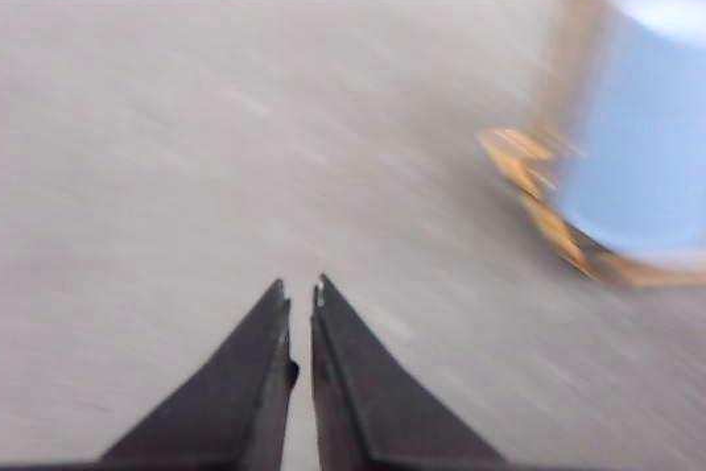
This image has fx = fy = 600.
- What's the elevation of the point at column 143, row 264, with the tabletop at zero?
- 0.0 cm
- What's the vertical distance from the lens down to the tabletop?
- 25.5 cm
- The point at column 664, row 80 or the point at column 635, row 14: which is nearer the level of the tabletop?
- The point at column 664, row 80
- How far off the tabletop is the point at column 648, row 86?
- 12.3 cm
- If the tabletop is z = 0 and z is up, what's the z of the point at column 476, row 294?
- 0.0 cm
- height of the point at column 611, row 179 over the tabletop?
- 7.2 cm
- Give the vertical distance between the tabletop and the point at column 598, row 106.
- 10.4 cm
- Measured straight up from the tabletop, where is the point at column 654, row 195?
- 7.2 cm
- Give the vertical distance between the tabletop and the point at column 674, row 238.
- 5.3 cm
